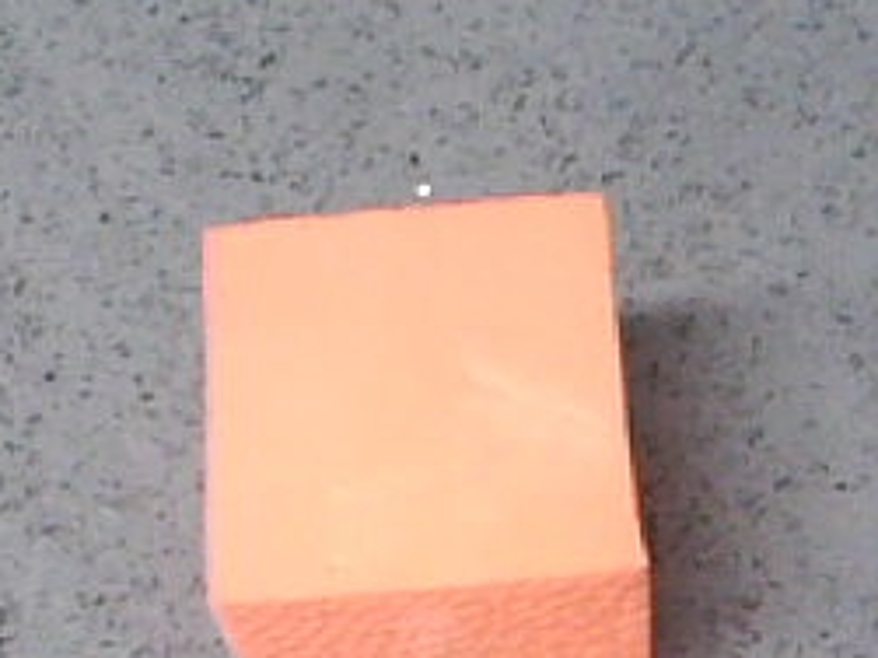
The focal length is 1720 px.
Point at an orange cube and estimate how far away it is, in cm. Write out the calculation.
Location: (425, 558)
Edges: (208, 491), (627, 456)
Size in pixels = sqrt((627 - 208)**2 + (491 - 456)**2) = 420 px
Actual size ~ 5.7 cm
Depth = focal length * actual size / size in pixels = 1720 * 5.7 / 420 = 23.3 cm
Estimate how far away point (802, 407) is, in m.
0.30
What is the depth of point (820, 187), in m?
0.33
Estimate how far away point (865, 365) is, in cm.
30.8
